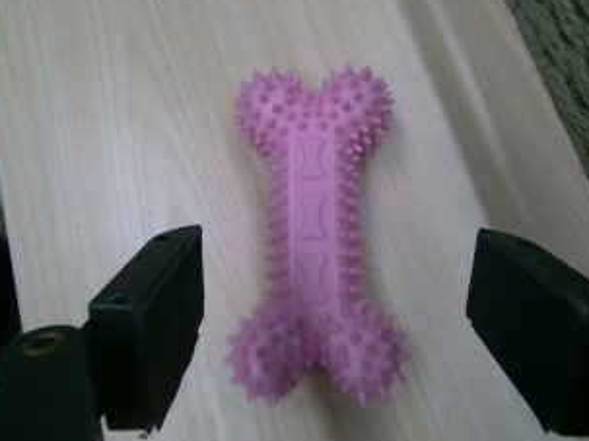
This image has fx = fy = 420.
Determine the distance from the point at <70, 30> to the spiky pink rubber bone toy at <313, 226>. 5.9 inches.
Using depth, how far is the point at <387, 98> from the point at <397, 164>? 1.1 inches.
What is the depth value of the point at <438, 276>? 6.3 inches.
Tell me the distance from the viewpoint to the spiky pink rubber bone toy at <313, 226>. 5.5 inches.
